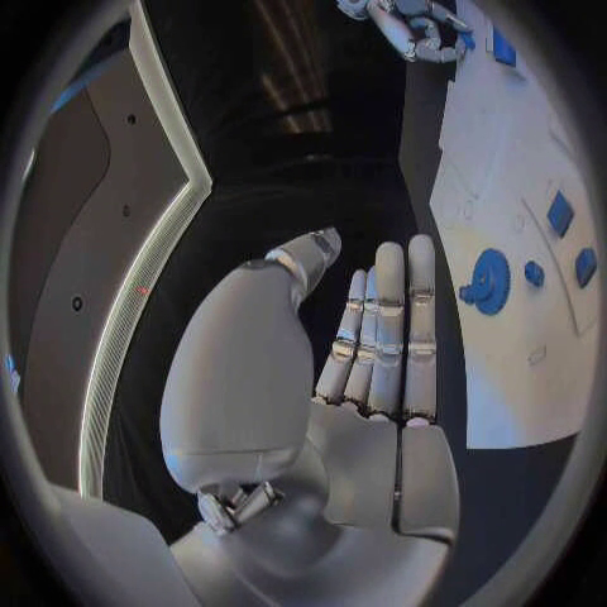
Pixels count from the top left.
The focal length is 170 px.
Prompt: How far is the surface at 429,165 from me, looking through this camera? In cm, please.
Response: 29.3 cm

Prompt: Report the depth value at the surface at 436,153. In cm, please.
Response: 24.4 cm

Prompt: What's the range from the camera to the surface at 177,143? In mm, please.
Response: 1015 mm

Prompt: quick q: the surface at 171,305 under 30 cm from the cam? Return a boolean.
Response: False

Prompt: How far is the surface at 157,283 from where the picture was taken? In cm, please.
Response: 90.0 cm

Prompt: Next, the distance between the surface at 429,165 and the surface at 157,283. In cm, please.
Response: 144.5 cm

